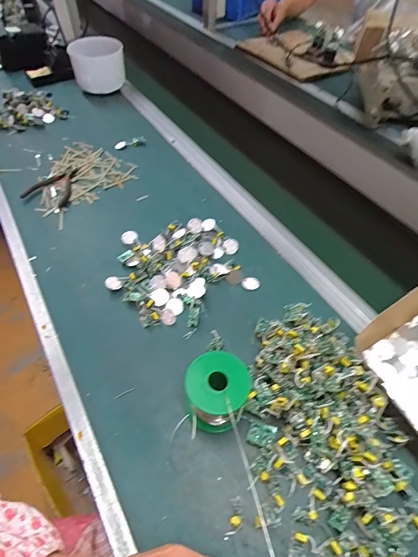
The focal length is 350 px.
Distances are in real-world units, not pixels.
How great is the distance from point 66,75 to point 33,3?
2.001 ft

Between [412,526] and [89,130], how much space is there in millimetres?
947

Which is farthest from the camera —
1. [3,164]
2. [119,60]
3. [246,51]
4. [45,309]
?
[246,51]

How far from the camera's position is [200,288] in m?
0.518

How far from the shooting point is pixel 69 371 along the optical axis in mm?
452

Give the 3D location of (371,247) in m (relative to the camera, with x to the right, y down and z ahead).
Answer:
(0.474, -0.092, 1.012)

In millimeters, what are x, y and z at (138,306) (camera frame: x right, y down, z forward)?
(-103, 41, 508)

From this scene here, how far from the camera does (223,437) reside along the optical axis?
402 millimetres

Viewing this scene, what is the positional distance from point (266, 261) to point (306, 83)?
0.745m

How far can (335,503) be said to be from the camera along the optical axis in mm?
351

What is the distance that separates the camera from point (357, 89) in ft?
3.114

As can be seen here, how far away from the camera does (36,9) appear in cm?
140.1

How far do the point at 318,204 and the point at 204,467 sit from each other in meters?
0.913

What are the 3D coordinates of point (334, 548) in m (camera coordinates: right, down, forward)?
(0.119, 0.257, 0.330)

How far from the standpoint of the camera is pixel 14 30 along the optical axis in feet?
3.570

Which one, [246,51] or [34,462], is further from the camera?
[246,51]

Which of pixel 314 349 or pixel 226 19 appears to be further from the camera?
pixel 226 19

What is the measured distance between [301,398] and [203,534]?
0.168 meters

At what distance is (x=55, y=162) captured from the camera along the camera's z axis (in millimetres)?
751

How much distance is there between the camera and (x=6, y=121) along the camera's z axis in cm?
84.5

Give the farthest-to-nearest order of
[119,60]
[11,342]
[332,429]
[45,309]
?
[11,342] → [119,60] → [45,309] → [332,429]

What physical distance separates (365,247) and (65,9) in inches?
50.14
